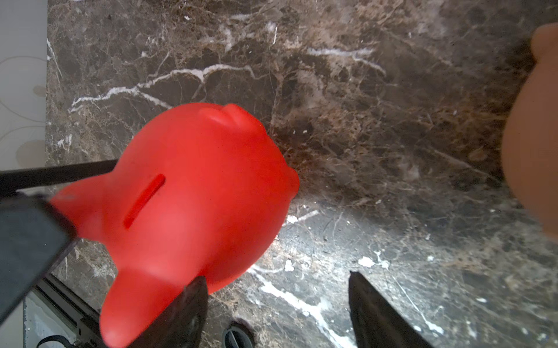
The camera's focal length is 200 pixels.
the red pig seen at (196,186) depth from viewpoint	8.4 cm
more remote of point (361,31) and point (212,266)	point (361,31)
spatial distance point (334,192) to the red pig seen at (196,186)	10.6 cm
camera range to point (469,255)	12.4 cm
